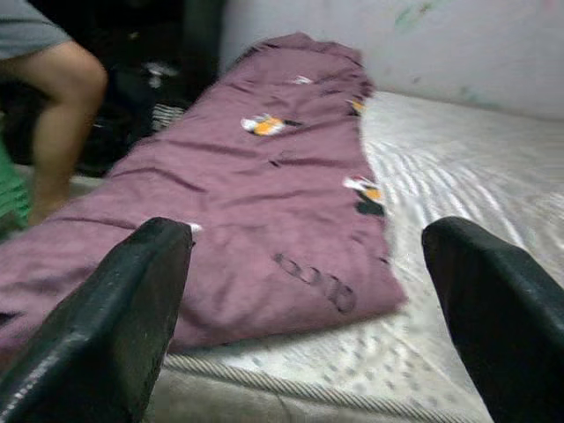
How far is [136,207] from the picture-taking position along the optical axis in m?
0.451

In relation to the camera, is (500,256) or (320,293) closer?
(500,256)

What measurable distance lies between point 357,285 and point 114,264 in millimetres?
315

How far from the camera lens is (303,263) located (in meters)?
0.356

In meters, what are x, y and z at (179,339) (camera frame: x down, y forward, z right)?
(0.106, 0.289, -0.083)

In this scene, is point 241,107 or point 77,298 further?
point 241,107

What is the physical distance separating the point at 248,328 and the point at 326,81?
1043 mm

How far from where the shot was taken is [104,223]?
1.374ft

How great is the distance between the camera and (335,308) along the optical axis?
0.336 metres

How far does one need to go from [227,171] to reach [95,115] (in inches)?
22.11

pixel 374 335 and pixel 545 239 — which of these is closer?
pixel 374 335

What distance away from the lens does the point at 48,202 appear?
0.948 meters

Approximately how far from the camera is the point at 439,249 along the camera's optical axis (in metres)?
0.094

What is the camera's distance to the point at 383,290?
1.209ft

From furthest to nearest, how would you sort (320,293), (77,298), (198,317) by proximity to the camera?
(320,293) > (198,317) > (77,298)

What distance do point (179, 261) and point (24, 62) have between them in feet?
3.161

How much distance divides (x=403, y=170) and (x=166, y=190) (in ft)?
1.545

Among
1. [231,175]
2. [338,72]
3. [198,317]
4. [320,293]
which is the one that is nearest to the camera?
[198,317]

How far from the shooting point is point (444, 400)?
30.5cm

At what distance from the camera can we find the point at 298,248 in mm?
376

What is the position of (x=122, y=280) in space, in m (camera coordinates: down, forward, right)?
(0.013, 0.063, -0.028)

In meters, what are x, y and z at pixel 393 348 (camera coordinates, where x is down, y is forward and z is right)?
(0.134, 0.344, 0.106)

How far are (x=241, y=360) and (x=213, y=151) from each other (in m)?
0.414
